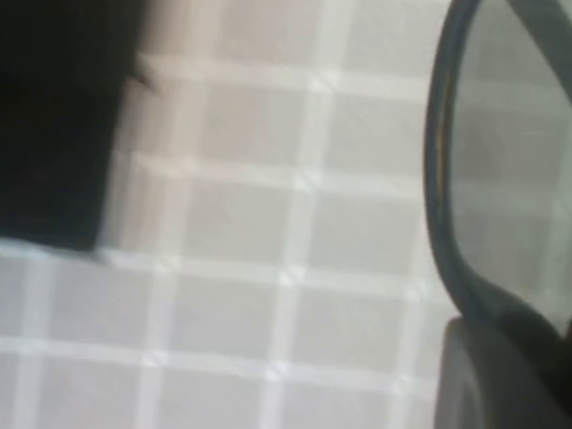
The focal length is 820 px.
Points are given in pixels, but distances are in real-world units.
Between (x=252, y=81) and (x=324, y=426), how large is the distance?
138mm

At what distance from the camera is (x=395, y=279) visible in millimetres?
321

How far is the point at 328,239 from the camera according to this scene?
31.9cm

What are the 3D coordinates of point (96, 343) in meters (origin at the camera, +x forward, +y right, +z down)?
(0.320, -0.075, 0.051)

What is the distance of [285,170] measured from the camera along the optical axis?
317mm

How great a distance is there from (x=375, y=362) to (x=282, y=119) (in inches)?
3.98

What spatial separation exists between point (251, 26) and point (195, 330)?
0.119 metres

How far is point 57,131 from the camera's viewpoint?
0.925 feet

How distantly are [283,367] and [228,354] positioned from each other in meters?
0.022

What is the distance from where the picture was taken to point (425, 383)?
324 millimetres

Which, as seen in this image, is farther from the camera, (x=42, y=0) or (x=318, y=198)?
(x=318, y=198)

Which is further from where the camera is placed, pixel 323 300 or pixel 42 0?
pixel 323 300

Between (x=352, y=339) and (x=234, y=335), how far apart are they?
0.046 metres

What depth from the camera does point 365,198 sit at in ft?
1.045

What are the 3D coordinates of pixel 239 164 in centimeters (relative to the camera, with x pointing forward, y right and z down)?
(31.7, -1.8, -1.9)

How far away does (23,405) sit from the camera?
1.056 ft

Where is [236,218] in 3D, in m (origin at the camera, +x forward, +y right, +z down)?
(0.318, -0.019, 0.002)

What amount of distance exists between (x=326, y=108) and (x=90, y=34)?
0.092m

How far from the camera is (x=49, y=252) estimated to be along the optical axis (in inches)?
12.41

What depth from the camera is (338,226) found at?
31.9cm
